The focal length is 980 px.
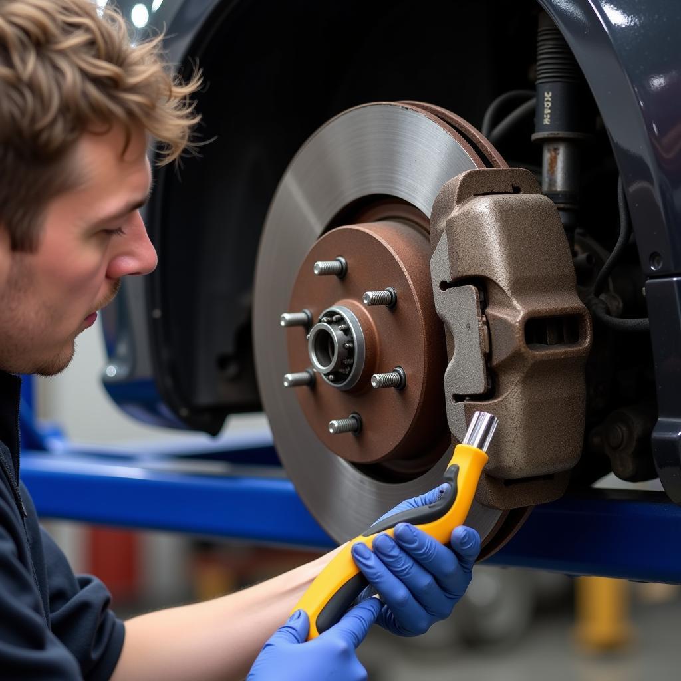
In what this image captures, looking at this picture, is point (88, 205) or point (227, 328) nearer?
point (88, 205)

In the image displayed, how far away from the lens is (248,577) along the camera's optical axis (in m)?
3.63

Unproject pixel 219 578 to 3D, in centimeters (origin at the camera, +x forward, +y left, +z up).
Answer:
(356, 44, -86)

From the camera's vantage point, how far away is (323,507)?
39.4 inches

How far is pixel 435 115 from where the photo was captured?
866 mm

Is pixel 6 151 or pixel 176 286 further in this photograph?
pixel 176 286

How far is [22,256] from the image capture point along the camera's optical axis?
2.22ft

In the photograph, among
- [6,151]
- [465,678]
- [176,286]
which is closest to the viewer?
[6,151]

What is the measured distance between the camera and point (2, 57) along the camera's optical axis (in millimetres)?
663

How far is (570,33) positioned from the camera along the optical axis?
2.56 ft

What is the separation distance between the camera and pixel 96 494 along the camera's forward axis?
1457 mm

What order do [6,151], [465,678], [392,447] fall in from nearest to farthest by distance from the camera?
[6,151]
[392,447]
[465,678]

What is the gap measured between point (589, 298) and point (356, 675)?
0.38m

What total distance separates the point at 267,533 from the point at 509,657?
214cm

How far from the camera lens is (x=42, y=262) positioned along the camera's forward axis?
0.68m

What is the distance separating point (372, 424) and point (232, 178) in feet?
1.63

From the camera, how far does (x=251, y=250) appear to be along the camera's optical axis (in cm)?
131

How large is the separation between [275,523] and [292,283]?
348mm

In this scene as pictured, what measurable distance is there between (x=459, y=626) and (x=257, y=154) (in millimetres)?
2286

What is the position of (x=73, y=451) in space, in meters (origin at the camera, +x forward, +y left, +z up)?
(1.76, 0.48, -0.20)

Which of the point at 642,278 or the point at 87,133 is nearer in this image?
the point at 87,133

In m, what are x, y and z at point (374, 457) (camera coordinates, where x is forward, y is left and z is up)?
(0.89, -0.03, -0.11)

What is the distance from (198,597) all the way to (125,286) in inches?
101
